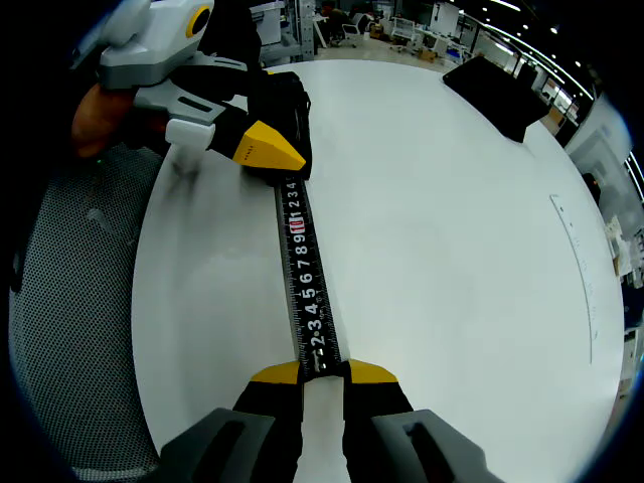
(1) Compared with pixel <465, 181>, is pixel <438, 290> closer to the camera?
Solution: yes
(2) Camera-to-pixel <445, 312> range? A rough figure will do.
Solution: I'd say 13 cm.
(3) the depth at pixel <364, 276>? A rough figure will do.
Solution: It's 15 cm away.
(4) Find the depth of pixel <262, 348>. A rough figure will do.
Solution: Pixel <262, 348> sits about 13 cm away.
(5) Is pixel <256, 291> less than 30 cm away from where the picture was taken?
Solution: yes
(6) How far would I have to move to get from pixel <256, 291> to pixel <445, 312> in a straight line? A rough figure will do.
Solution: Around 14 cm.
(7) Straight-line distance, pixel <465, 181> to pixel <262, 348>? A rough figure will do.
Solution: Somewhere around 24 cm.
